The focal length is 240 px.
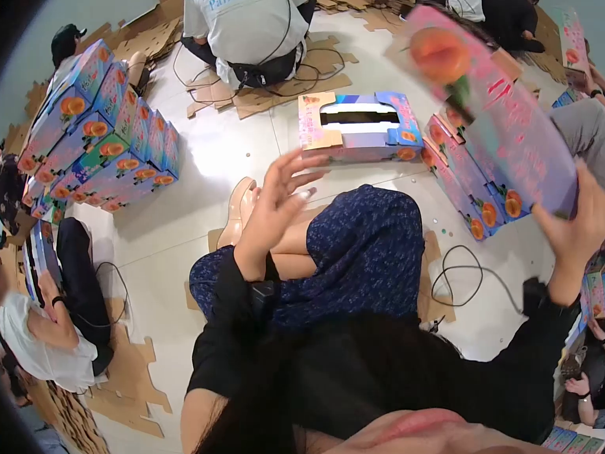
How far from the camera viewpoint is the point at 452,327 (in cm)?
59.8

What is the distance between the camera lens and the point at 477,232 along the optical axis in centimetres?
64.5

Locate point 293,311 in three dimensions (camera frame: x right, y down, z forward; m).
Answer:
(-0.026, 0.199, 0.551)

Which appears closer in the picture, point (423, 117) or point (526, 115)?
point (526, 115)

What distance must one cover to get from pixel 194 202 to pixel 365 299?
2.143ft

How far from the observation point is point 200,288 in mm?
524

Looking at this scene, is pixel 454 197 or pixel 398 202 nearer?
pixel 398 202

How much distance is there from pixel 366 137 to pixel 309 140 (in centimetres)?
17.5

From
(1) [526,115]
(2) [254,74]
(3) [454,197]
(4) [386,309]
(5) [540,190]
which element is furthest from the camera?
(2) [254,74]

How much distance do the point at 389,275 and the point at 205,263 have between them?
42.5 cm

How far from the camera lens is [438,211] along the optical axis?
2.367ft

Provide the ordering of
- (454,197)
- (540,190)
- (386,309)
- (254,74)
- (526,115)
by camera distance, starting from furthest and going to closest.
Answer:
(254,74) → (454,197) → (386,309) → (540,190) → (526,115)

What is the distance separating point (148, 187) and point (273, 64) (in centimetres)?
66.9

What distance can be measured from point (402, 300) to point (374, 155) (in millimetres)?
484

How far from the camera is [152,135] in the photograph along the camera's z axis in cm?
68.2

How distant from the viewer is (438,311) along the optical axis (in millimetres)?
628

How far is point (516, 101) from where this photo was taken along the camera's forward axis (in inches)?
5.80

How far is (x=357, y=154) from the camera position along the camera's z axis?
0.750 metres

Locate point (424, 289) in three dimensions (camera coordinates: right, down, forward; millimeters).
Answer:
(364, 190, 643)

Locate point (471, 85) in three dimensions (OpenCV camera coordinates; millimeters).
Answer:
(173, -154, 175)

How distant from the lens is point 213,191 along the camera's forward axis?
819 mm

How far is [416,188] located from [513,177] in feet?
1.846

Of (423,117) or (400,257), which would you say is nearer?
(400,257)
